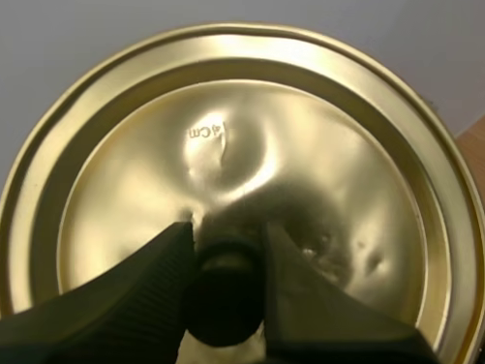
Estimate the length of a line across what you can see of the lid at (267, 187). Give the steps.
Real span ≈ 16.4 cm
Opposite edges: (19, 155), (483, 215)
Span in the image = √((483 − 19)² + (215 − 155)²) = 468 px
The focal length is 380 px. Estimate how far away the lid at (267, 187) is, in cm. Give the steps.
Depth = focal length × real span ÷ span in the image = 380 × 16.4 ÷ 468 = 13.3 cm
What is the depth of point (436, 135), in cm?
13.2
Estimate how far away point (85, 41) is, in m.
0.227
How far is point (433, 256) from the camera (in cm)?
14.0
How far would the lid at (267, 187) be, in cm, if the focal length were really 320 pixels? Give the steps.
Depth = focal length × real span ÷ span in the image = 320 × 16.4 ÷ 468 = 11.2 cm
